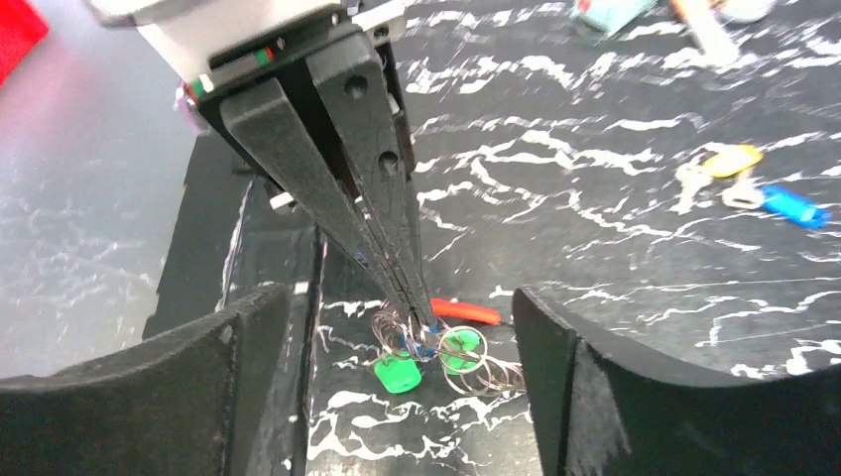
After rotating the image 180 degrees, does the yellow key located at x=737, y=158 appear to the left of the green-tagged key located at x=395, y=371? Yes
Which horizontal direction in the camera image points from the green-tagged key located at x=395, y=371 toward the yellow key located at x=737, y=158: left or right? Right
